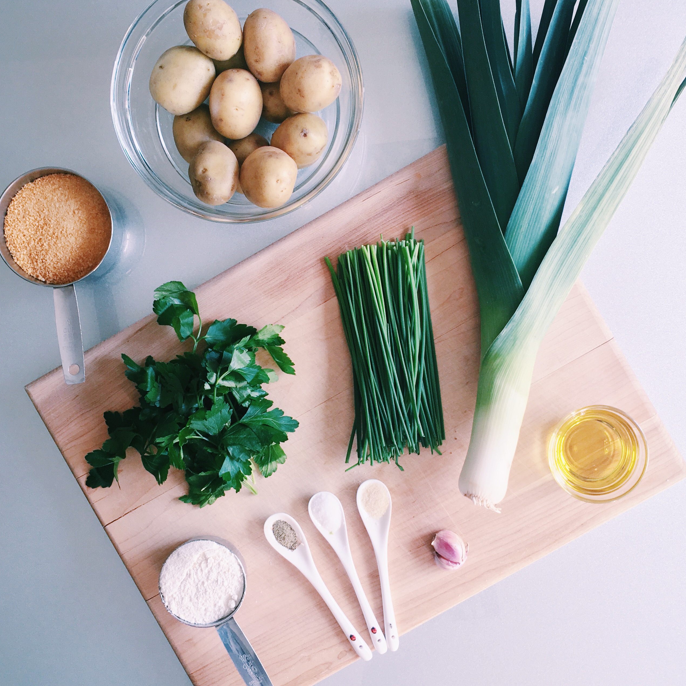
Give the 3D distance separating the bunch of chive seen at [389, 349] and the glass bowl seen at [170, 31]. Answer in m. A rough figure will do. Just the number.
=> 0.29
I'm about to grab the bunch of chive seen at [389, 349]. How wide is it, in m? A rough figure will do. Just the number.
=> 0.06
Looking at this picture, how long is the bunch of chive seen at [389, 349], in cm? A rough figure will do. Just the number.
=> 17
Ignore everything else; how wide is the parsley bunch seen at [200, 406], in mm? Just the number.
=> 132
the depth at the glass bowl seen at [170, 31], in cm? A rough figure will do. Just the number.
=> 51
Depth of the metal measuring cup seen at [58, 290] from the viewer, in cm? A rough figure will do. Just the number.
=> 49
